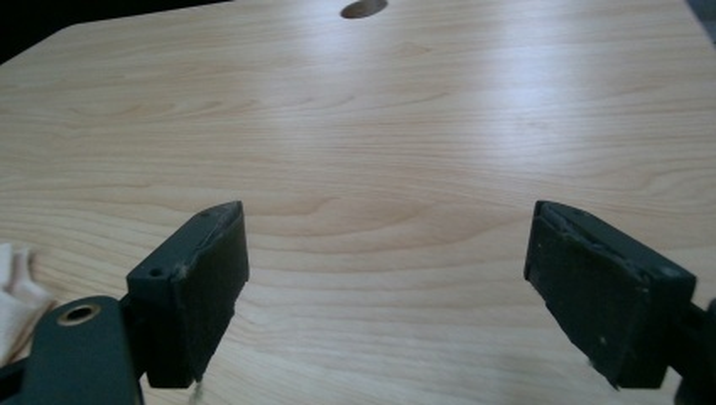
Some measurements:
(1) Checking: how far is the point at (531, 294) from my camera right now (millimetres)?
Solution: 141 mm.
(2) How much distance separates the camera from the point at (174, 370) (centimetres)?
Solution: 6.8 cm.
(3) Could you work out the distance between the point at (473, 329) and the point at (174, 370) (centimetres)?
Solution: 10.6 cm.
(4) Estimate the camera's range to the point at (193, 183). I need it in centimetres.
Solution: 23.7 cm.
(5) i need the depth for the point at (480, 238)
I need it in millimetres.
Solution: 163 mm.
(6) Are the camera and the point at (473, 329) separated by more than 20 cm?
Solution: No.
